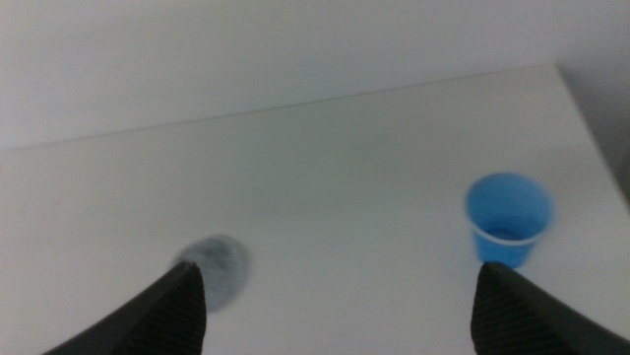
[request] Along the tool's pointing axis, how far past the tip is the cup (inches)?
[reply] 11 inches
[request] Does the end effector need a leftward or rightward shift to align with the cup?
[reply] right
